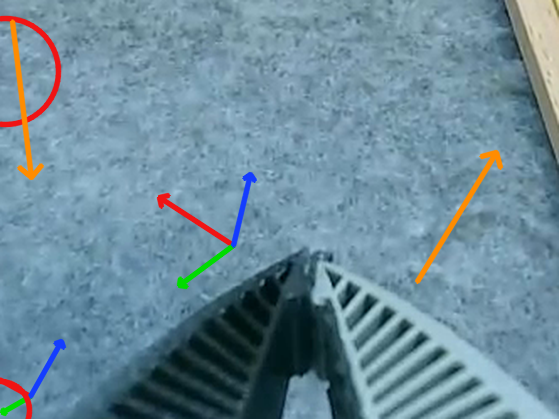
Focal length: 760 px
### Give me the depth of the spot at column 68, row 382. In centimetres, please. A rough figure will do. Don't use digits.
Seventeen centimetres

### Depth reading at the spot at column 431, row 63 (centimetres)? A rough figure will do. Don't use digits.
Nineteen centimetres

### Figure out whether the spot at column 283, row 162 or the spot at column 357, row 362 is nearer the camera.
The spot at column 357, row 362

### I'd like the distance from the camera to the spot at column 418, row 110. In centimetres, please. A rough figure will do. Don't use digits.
Eighteen centimetres

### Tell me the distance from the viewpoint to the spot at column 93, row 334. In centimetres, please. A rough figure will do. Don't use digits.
Seventeen centimetres

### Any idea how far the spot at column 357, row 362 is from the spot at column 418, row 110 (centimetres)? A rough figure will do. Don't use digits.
Ten centimetres

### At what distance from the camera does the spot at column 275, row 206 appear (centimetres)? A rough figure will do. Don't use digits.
Eighteen centimetres

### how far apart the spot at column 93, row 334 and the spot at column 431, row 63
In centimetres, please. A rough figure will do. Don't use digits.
Ten centimetres

